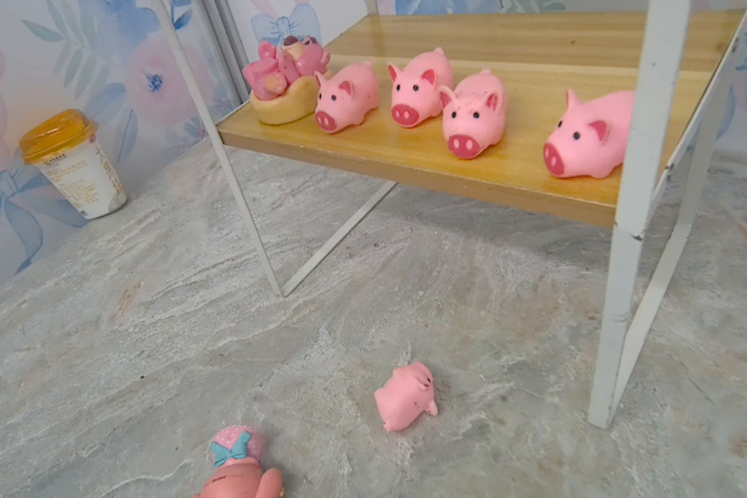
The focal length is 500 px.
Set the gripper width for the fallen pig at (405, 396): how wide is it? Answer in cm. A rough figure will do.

4 cm

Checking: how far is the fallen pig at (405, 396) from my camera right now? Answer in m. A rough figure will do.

0.33 m

